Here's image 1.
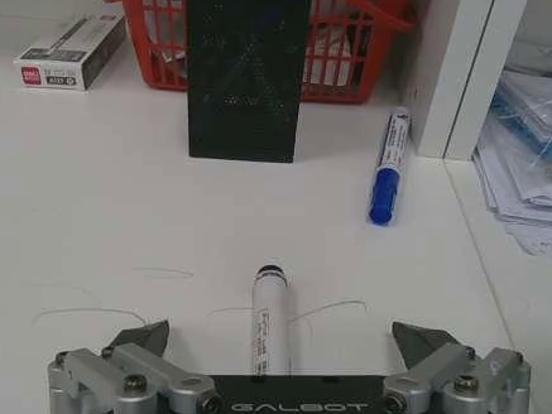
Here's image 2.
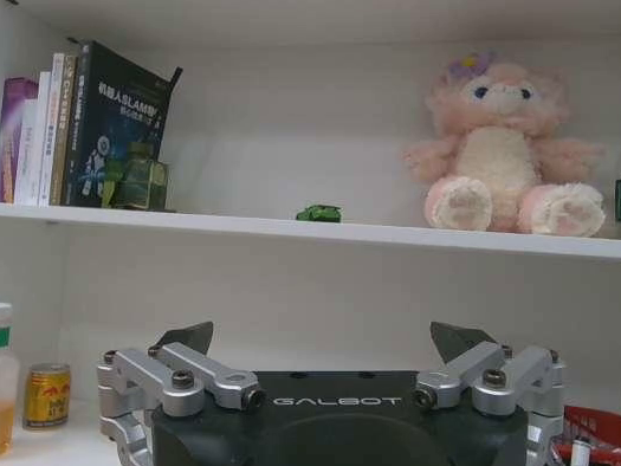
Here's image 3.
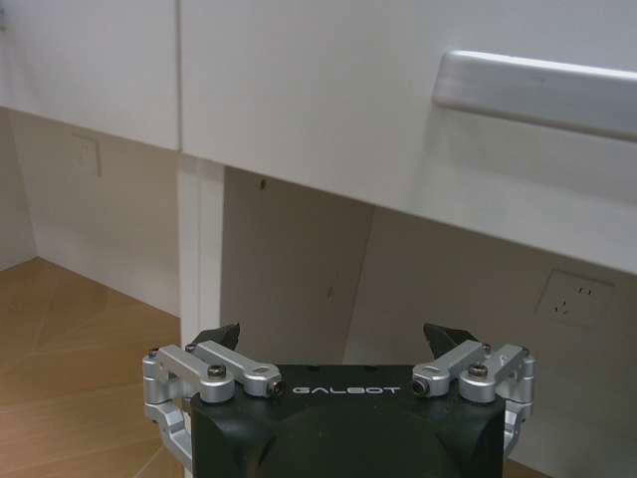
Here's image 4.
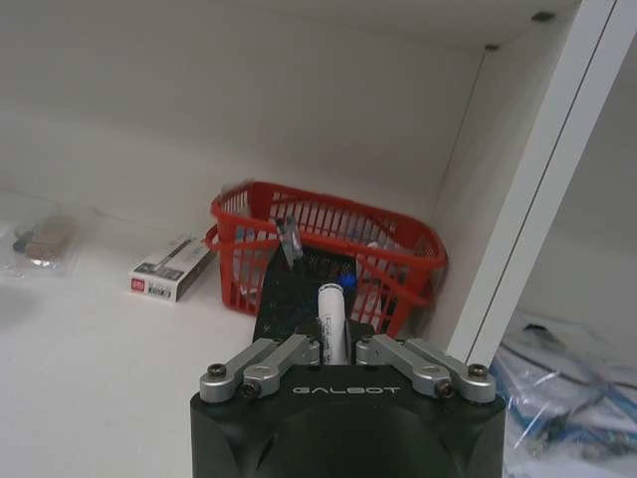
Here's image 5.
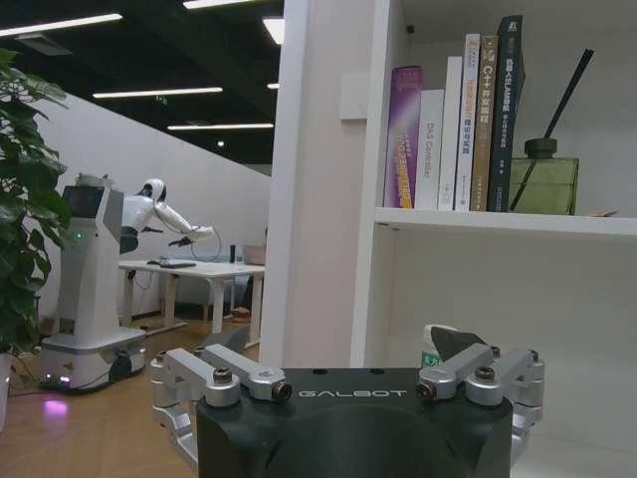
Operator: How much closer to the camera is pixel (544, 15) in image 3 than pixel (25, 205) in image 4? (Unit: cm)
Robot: 44.0 centimeters.
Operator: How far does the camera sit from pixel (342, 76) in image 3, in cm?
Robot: 17.5 centimeters.
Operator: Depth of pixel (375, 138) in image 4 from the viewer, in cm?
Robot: 51.5 centimeters.
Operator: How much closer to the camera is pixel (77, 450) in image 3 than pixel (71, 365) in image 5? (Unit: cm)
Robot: 161.6 centimeters.
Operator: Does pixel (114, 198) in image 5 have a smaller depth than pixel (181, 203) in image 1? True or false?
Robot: False.
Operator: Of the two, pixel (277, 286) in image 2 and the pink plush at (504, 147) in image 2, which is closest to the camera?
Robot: The pink plush at (504, 147) in image 2.
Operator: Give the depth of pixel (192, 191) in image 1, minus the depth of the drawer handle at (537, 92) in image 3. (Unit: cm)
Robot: 15.5 centimeters.
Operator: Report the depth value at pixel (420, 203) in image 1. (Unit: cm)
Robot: 29.6 centimeters.
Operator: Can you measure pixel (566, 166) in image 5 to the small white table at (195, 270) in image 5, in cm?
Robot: 304.0 centimeters.
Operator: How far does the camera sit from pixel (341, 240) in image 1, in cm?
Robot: 26.4 centimeters.
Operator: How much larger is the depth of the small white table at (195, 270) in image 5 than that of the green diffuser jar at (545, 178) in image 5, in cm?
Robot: 269.1 centimeters.
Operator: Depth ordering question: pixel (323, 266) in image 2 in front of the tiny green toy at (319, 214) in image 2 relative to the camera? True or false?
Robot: False.
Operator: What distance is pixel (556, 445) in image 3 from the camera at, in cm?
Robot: 73.3 centimeters.
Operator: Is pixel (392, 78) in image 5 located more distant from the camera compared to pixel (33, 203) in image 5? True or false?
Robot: False.
